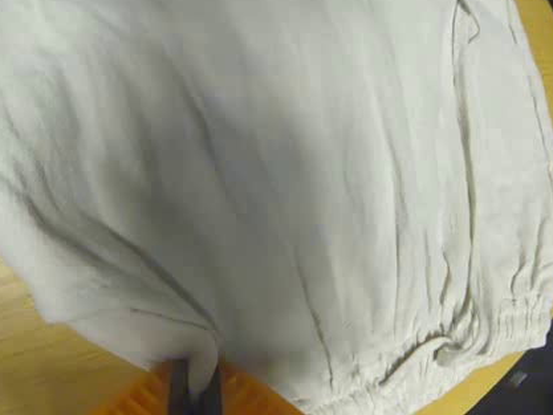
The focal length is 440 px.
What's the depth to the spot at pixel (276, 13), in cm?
14.7cm or so.
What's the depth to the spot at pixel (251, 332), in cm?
14.0cm from the camera.
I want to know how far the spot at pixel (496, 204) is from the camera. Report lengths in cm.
That's 22.0cm.
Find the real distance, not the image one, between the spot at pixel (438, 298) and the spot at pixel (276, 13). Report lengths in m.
0.156m
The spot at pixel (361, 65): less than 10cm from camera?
no
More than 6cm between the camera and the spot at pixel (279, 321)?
yes
